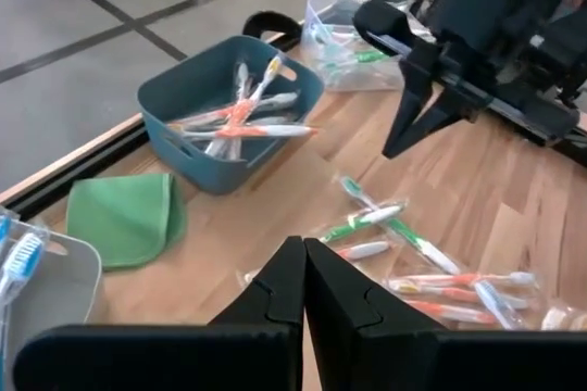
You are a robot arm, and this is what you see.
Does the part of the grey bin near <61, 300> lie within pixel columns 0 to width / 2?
yes
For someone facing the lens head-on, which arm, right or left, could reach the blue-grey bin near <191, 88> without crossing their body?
right
